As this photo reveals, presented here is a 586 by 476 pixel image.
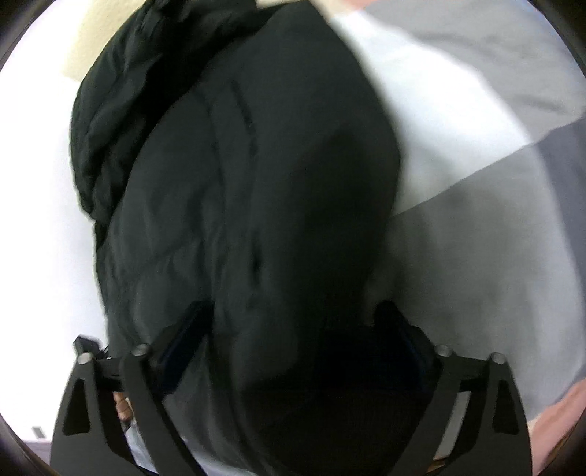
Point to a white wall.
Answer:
[36, 220]

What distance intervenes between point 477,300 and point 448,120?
74 millimetres

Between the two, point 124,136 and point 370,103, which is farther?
point 124,136

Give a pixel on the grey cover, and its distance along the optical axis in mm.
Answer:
(475, 257), 65 mm

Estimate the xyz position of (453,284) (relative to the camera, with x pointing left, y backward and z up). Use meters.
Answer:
(-0.063, -0.070, -0.017)

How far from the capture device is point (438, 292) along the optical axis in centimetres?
7.4

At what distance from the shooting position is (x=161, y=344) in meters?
0.070

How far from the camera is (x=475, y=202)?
0.065 meters

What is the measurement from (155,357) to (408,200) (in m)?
0.113

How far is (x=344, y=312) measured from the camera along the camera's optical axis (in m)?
0.090

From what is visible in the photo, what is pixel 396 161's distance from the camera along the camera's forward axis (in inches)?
3.23

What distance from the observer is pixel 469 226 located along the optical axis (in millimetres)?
67

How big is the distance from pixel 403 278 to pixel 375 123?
0.067 meters

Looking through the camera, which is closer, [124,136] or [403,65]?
[403,65]

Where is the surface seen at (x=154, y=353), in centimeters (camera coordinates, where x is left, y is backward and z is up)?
(4.8, -6.3, -4.0)

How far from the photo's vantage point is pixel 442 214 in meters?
0.074

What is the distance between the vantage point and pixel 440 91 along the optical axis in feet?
0.215

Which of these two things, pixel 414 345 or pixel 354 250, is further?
pixel 354 250
